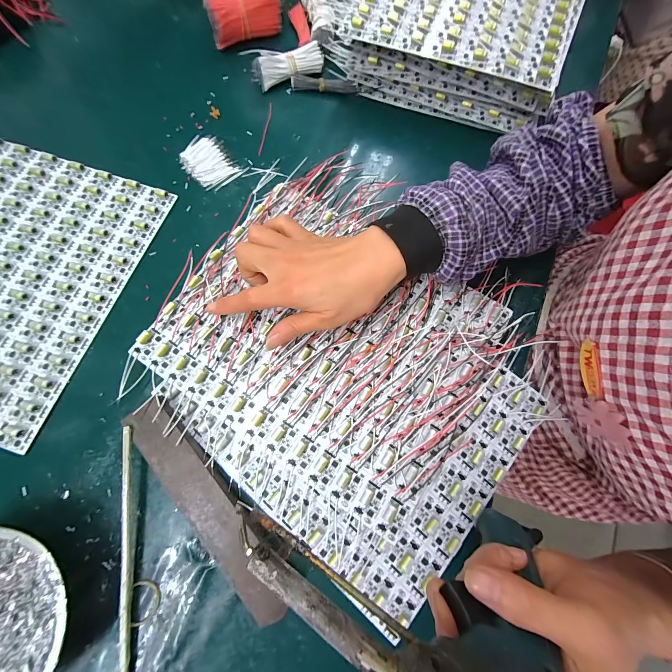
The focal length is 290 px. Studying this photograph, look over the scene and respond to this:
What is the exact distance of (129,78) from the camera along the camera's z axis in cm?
38.5

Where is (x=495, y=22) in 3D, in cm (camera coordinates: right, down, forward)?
(17.7, -34.9, 32.5)

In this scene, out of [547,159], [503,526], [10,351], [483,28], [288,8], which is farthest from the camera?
[288,8]

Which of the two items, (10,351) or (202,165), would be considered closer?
(10,351)

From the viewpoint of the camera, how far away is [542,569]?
0.646ft

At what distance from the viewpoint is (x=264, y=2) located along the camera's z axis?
38.0 cm

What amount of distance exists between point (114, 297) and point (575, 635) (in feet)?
1.377

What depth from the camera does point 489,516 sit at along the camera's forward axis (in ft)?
0.754

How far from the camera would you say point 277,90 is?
15.35 inches

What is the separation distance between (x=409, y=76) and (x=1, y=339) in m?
0.527

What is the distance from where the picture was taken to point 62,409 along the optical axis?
26.7 centimetres

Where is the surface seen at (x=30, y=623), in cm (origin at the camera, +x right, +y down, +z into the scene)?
(-22.6, 21.2, 21.6)

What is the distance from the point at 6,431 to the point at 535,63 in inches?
24.90

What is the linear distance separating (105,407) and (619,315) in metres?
0.408

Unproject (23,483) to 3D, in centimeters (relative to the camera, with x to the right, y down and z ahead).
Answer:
(-26.6, 12.5, 24.9)

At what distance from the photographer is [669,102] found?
19.5 centimetres

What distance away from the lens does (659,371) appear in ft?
0.532

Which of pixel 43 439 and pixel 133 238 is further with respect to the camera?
pixel 133 238

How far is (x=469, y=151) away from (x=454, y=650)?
0.452 meters

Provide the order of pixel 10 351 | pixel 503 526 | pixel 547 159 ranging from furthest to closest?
pixel 10 351 → pixel 547 159 → pixel 503 526

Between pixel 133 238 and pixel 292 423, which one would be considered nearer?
pixel 292 423

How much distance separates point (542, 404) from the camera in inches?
11.03

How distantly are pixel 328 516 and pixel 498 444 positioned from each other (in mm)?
166
